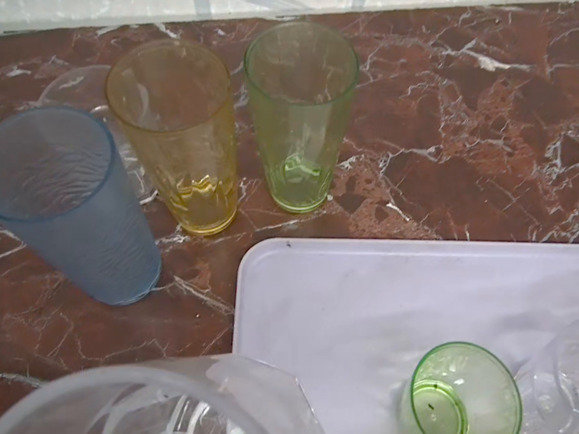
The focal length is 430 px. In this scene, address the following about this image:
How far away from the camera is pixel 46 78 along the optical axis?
0.514 metres

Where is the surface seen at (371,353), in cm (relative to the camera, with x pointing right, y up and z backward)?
(7.1, -11.0, -34.9)

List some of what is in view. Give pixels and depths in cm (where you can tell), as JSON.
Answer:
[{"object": "grey-blue tumbler", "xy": [61, 203]}, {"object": "tall yellow tumbler", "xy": [174, 128]}, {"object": "pale-green tumbler", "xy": [299, 118], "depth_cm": 31.5}, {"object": "back clear glass", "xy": [75, 84]}]

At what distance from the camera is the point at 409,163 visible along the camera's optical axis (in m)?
0.458

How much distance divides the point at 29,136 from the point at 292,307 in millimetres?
220

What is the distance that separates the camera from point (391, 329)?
36.0 centimetres

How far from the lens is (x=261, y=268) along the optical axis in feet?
1.278

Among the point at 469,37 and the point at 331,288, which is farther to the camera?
the point at 469,37

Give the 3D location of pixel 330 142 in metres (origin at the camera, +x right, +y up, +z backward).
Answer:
(0.034, 0.053, -0.350)

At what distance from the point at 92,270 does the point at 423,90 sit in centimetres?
39.9

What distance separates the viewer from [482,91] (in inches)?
20.22

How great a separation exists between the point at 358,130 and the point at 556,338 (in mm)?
278

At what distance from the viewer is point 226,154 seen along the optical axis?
341 mm

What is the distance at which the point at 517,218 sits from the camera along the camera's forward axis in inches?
16.68

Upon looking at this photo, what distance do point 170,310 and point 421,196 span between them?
26.5 cm

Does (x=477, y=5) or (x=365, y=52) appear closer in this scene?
(x=365, y=52)

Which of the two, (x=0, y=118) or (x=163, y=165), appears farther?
(x=0, y=118)

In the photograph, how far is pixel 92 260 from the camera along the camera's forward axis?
0.975ft
